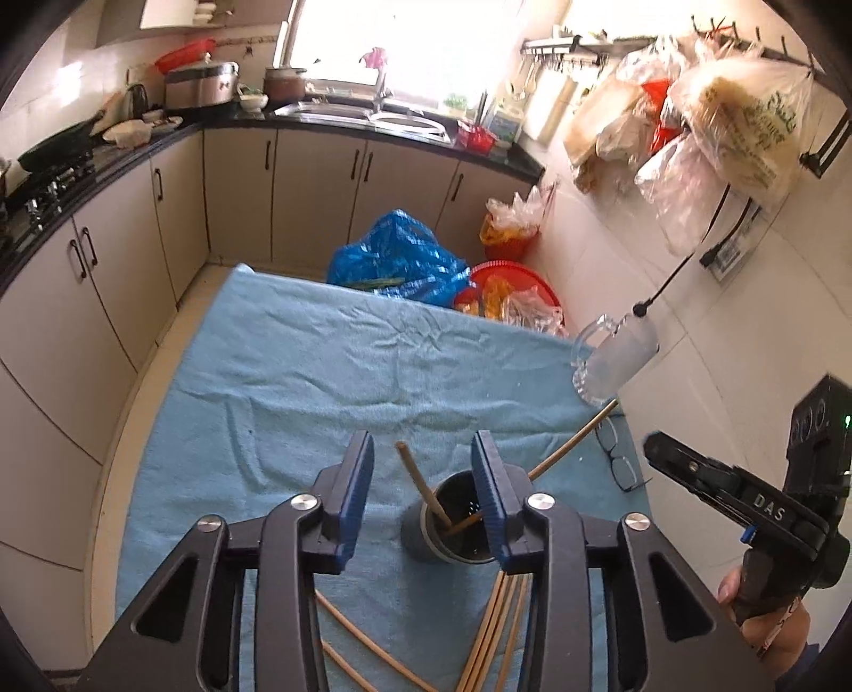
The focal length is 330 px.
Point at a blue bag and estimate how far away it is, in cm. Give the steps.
Position in the image: (399, 255)
Endpoints: (349, 243), (470, 269)
Size in the image = sqrt((470 - 349)^2 + (269 - 243)^2) = 124 px
True size ≈ 29.6 cm
Depth = focal length * true size / size in the image = 330 * 29.6 / 124 = 78.8 cm
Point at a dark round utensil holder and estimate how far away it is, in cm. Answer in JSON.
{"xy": [458, 533], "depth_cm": 25.6}
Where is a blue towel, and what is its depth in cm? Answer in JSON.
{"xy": [330, 373], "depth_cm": 40.1}
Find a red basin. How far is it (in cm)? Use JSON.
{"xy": [511, 293], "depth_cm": 93.1}
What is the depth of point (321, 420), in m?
0.357
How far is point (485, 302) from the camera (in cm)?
90.4
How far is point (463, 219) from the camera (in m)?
1.322
